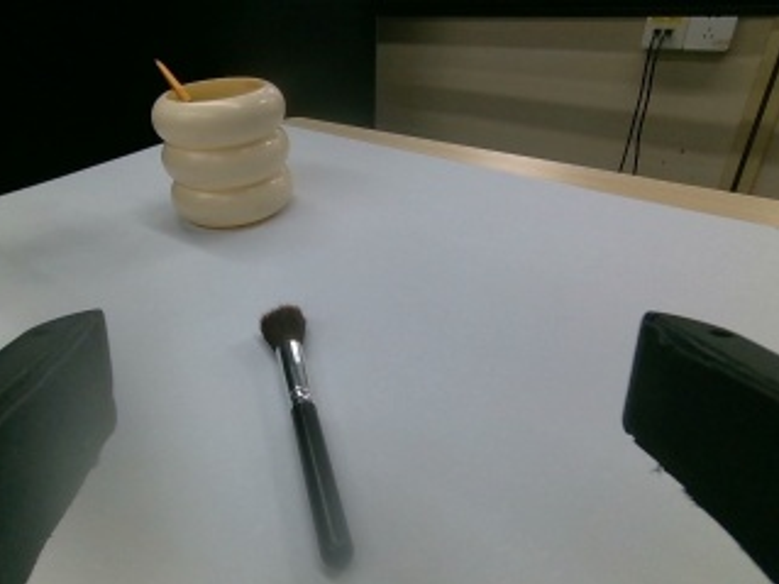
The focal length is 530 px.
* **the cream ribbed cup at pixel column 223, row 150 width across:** 96mm
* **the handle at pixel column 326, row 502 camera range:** 196mm
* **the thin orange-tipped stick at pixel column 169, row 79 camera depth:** 417mm
